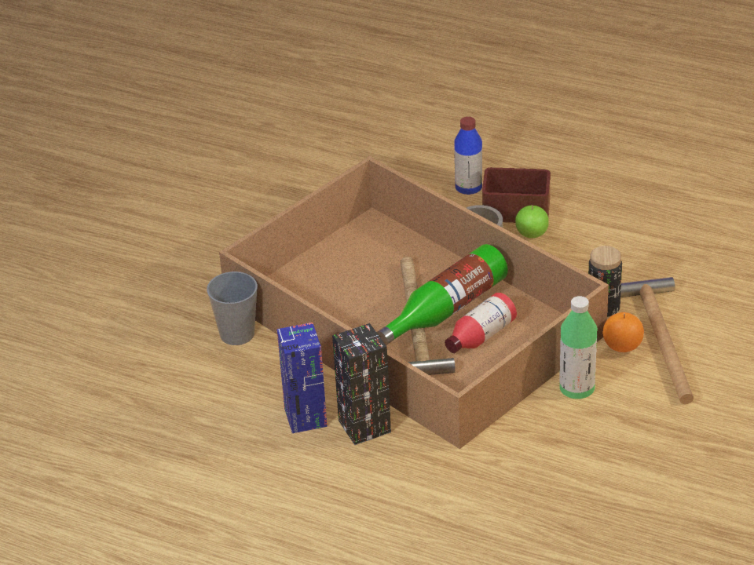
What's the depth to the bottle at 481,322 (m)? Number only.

3.61

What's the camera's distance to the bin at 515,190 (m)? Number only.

3.98

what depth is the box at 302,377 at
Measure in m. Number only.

3.41

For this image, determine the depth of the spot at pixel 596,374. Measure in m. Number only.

3.57

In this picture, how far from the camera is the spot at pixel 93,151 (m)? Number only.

4.17

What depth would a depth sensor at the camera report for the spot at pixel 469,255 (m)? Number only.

3.70

